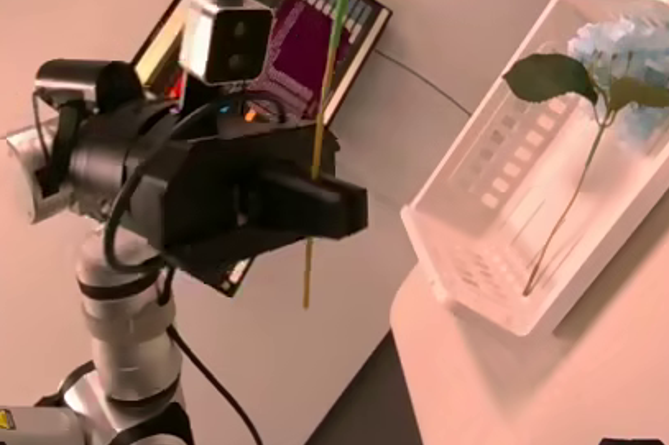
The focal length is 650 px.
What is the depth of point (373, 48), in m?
2.35
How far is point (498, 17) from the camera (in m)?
2.35
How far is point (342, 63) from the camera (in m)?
2.16
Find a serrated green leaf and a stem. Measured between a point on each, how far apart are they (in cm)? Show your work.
Serrated green leaf: at (533, 79), depth: about 68.9 cm
Stem: at (533, 279), depth: about 71.6 cm
Difference across the image: about 22.1 cm
Depth difference = 71.6 - 68.9 = 2.7 cm
Straight-line distance = sqrt(difference across the image^2 + depth difference^2) = sqrt(22.1^2 + 2.7^2) = 22.3 cm
